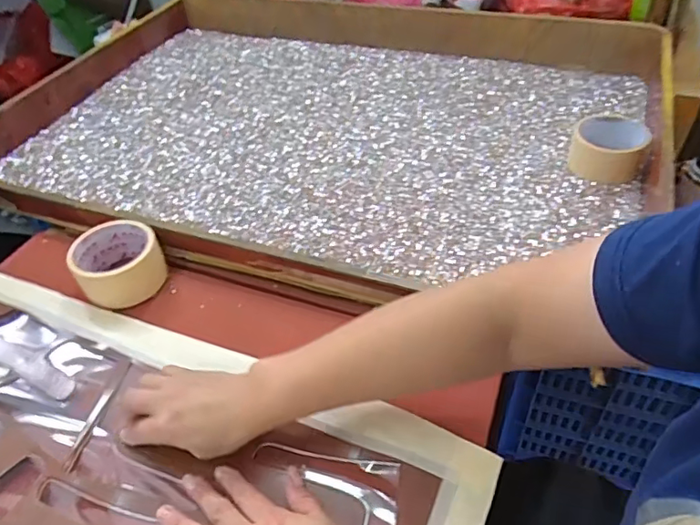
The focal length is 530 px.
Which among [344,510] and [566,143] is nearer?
[344,510]

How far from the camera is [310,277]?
0.572 meters

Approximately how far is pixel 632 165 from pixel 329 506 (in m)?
0.540

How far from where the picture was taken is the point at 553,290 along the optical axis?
0.361 metres

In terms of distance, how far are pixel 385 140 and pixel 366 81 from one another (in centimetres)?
18.1

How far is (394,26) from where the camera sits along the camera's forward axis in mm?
977

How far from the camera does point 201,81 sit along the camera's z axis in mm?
934

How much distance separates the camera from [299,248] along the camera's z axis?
2.013 feet

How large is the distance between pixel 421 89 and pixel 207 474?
2.198 ft

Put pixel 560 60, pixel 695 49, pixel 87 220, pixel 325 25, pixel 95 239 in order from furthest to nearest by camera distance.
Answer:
pixel 695 49, pixel 325 25, pixel 560 60, pixel 87 220, pixel 95 239

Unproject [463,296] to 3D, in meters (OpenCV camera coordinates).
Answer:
(0.080, 0.024, 0.377)

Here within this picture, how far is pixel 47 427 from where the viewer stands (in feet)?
1.549

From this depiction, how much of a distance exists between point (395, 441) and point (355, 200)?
1.078ft

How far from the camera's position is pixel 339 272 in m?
0.552

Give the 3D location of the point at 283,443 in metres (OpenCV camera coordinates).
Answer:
(-0.057, 0.158, 0.459)

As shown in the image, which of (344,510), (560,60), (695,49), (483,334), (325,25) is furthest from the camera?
(695,49)

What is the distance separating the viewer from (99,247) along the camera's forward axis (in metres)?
0.610

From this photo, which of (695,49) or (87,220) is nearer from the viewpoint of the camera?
(87,220)

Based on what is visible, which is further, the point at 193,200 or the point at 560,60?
the point at 560,60

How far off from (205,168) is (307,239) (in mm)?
230

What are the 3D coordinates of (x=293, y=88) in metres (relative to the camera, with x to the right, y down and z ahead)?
(-0.096, -0.291, 0.907)

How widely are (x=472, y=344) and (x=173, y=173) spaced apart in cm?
53.9

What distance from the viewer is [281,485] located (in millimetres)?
421
